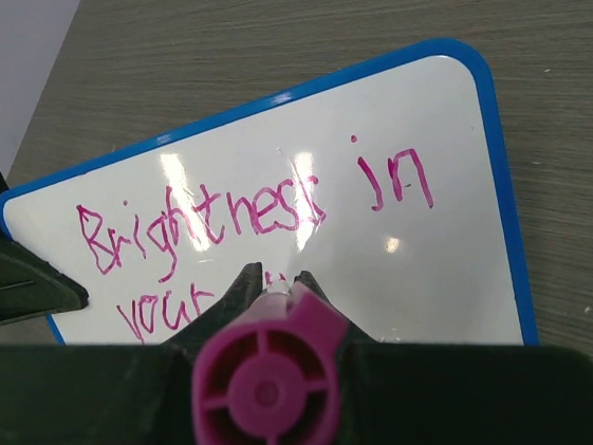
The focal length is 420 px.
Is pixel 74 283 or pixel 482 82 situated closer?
pixel 482 82

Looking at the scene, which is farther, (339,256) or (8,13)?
(8,13)

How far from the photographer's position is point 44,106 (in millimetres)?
604

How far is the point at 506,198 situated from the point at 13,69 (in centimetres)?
73.4

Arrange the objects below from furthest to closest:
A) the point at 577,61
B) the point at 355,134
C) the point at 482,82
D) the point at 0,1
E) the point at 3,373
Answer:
the point at 0,1, the point at 577,61, the point at 355,134, the point at 482,82, the point at 3,373

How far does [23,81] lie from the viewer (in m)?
0.639

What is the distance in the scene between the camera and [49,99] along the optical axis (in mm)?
603

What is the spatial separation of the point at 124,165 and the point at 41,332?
346mm

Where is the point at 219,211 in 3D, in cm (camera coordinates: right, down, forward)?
(-3.9, -0.5, 20.8)

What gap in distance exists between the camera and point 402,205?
0.176m

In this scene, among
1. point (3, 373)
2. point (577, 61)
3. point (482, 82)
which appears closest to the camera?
point (3, 373)

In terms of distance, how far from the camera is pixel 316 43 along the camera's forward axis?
0.369 m

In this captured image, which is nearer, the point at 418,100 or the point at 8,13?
the point at 418,100

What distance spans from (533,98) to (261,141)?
18.9 cm

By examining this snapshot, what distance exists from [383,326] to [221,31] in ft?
1.226

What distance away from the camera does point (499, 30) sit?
0.290 meters

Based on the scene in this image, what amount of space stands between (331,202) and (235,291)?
8.3 centimetres

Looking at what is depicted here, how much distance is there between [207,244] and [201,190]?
29 mm

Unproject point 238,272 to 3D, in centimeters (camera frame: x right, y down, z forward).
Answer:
(-3.0, 2.6, 21.6)

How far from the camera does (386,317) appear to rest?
194mm

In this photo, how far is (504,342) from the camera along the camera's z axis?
0.607ft

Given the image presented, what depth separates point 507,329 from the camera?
0.579 ft

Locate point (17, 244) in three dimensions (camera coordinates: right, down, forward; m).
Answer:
(-0.183, 0.015, 0.265)
